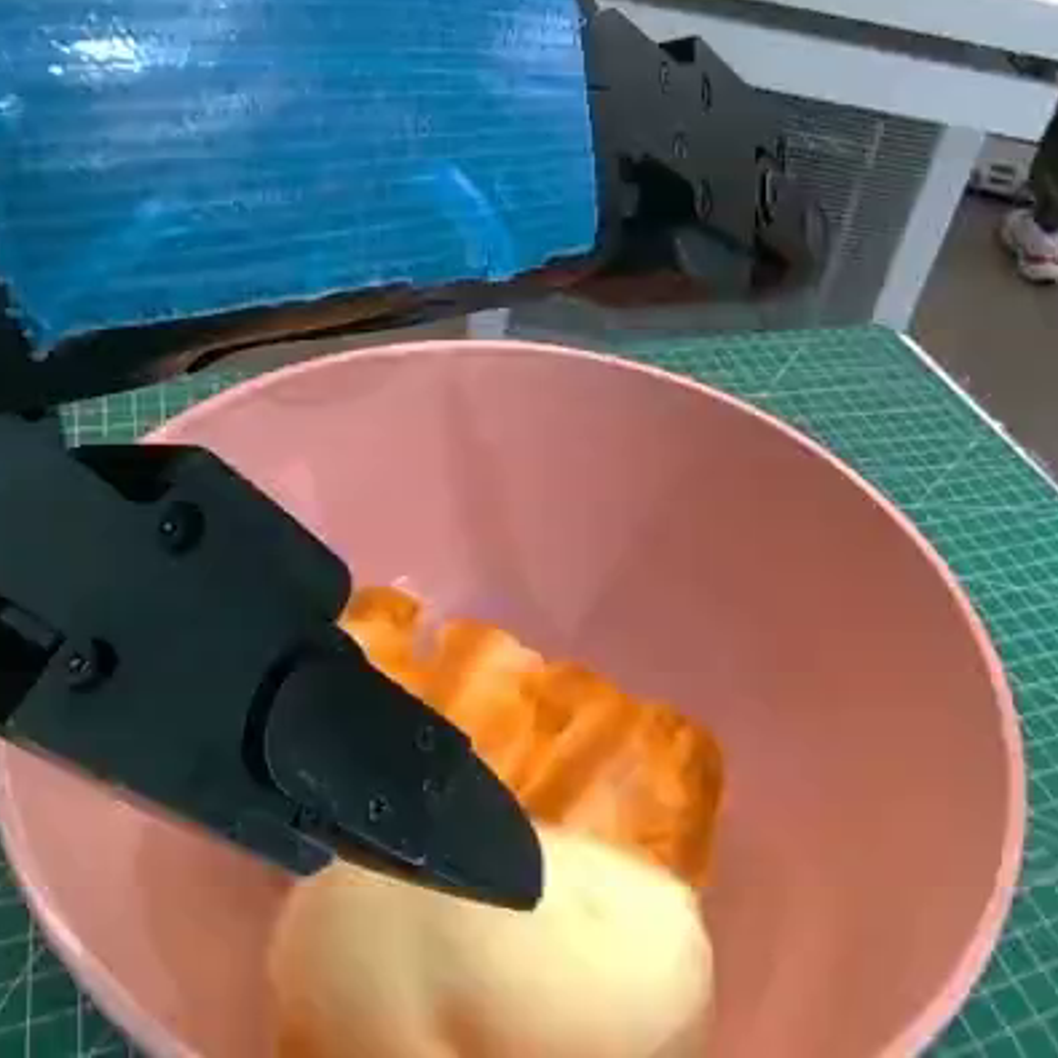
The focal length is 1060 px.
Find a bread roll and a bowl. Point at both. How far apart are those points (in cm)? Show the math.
Bread roll: at (387, 970), depth: about 16.3 cm
Bowl: at (601, 507), depth: about 29.2 cm
Difference across the image: about 7.1 cm
Depth difference = 29.2 - 16.3 = 12.9 cm
Straight-line distance = sqrt(difference across the image^2 + depth difference^2) = sqrt(7.1^2 + 12.9^2) = 14.7 cm
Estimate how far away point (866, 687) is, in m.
0.24
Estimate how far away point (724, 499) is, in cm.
28.1
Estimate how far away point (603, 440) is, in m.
0.29
